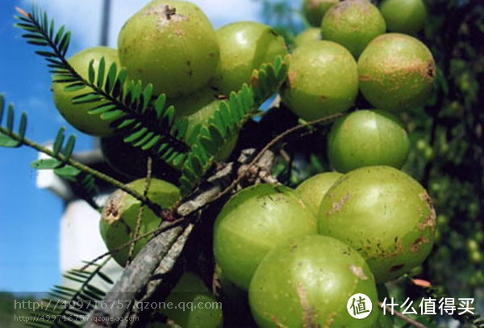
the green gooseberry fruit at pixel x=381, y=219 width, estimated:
29 mm
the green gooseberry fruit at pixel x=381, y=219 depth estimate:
197 mm
